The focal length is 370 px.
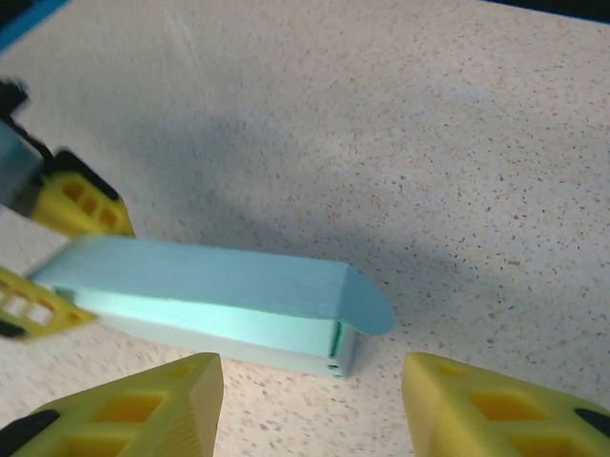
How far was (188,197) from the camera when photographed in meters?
0.347

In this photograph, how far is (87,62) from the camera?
0.486 m

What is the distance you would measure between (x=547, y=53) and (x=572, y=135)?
0.342 feet

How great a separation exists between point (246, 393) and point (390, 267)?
13.7cm

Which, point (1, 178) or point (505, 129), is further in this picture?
point (505, 129)

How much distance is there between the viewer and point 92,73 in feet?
1.549

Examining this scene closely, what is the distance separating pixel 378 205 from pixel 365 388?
14.3 cm

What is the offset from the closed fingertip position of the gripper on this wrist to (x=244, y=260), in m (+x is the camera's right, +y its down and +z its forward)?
(-0.031, -0.021, 0.084)

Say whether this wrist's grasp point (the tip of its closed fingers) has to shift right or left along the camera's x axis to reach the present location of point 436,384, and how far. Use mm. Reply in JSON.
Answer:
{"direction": "right", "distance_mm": 24}

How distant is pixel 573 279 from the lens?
0.255 meters

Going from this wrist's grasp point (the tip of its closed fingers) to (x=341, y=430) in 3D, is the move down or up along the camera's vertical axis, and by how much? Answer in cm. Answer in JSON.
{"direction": "down", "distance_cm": 9.2}

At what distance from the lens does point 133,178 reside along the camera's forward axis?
14.62 inches

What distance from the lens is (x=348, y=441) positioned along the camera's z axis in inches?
9.14

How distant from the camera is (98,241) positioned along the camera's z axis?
0.194 metres

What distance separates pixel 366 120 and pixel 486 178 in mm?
121

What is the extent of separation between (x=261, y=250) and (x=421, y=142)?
0.171 meters

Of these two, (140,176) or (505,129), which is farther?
(140,176)

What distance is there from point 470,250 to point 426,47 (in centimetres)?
23.8

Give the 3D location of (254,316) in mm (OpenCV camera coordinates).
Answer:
(-23, 37, 165)

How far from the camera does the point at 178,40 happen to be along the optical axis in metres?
0.474

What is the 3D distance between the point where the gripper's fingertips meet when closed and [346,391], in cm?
17.0

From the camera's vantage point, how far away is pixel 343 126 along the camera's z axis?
35.7cm

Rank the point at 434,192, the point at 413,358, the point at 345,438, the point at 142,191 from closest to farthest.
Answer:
the point at 413,358, the point at 345,438, the point at 434,192, the point at 142,191

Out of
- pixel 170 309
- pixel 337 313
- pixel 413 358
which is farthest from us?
pixel 170 309

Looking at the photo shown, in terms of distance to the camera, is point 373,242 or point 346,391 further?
point 373,242

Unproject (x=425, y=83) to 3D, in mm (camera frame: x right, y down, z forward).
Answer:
(117, -147, 365)

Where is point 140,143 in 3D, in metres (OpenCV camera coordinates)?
(-0.176, -0.095, 0.394)
